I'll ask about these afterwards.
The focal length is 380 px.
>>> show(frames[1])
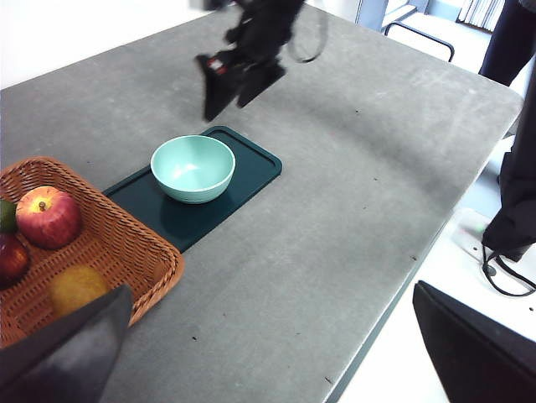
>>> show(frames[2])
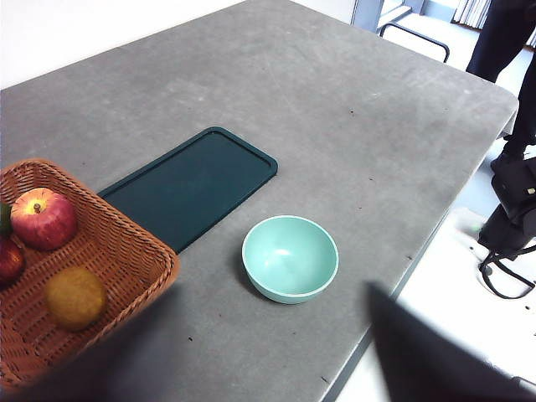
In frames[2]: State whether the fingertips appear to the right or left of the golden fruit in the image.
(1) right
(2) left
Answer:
1
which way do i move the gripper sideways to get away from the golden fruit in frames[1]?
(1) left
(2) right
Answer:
2
